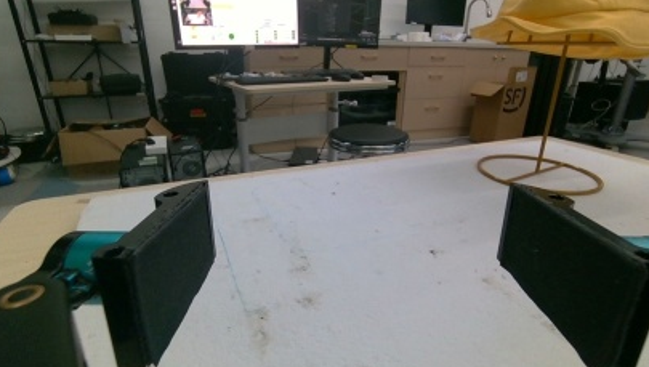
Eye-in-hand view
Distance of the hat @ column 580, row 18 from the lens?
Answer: Maybe 38.2 cm.
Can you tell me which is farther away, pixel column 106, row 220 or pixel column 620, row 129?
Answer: My answer is pixel column 620, row 129.
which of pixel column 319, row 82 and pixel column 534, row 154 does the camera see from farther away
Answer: Pixel column 319, row 82 is the more distant one.
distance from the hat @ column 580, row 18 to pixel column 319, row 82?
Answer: The distance is about 134.2 cm.
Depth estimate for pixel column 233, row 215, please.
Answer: It's about 37.6 cm away.
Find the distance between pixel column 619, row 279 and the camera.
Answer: 6.2 cm.
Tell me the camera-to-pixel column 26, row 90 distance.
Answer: I'd say 246.1 cm.
